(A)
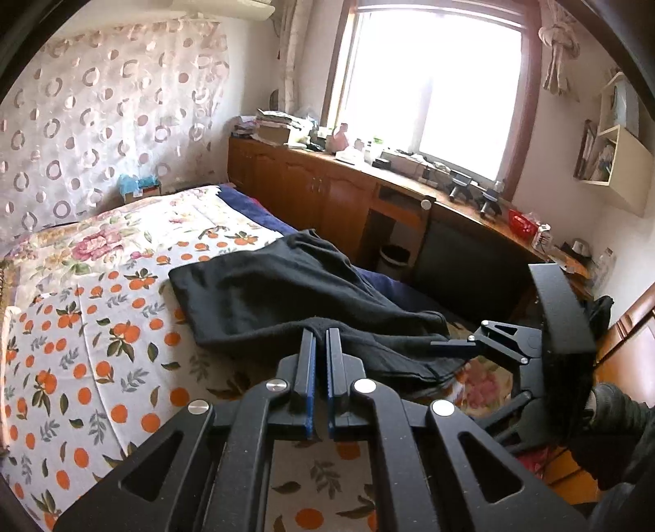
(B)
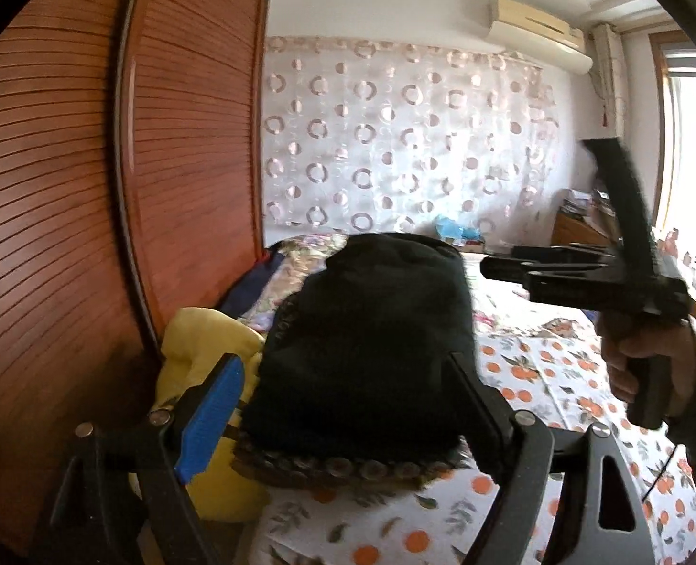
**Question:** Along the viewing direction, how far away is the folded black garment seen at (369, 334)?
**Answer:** 0.20 meters

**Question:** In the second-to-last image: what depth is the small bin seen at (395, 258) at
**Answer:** 1.59 meters

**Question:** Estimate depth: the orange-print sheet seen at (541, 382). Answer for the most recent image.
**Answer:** 0.28 meters

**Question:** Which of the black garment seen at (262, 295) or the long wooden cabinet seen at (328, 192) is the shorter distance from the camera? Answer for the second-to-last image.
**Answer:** The black garment

